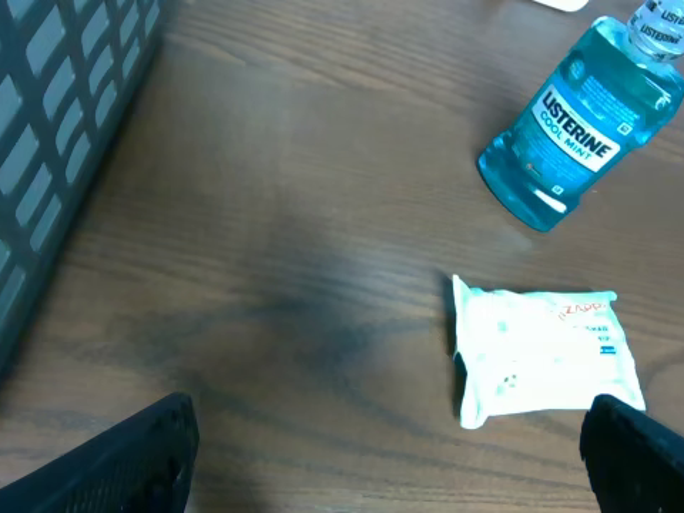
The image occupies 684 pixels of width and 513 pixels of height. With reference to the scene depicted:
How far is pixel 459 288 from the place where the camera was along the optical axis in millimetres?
271

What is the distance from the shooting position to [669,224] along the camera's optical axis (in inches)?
14.34

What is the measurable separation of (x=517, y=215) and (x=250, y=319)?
201 millimetres

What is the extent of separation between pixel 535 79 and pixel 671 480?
425 millimetres

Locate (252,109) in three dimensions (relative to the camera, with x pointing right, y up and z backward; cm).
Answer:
(-6.1, 10.3, -33.1)

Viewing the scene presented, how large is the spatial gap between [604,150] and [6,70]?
0.912 feet

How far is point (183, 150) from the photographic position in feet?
1.000

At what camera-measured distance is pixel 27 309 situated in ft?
0.757

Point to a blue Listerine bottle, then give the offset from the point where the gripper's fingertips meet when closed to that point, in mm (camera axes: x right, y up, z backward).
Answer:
[586,123], offset (132, 110, -157)

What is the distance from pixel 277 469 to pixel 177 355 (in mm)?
77

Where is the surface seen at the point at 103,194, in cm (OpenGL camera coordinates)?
(-13.7, 3.6, -28.0)

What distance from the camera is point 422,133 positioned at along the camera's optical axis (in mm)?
354

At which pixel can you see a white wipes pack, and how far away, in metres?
(543,351), 0.261 metres

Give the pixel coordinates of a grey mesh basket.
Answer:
(14, 171)

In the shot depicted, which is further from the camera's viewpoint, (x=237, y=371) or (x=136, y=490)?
(x=237, y=371)

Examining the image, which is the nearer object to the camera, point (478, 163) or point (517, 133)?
point (517, 133)

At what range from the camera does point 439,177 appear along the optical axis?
13.26 inches

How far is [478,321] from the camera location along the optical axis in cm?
26.1

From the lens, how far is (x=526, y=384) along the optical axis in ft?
0.829

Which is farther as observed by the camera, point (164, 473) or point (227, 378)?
point (227, 378)
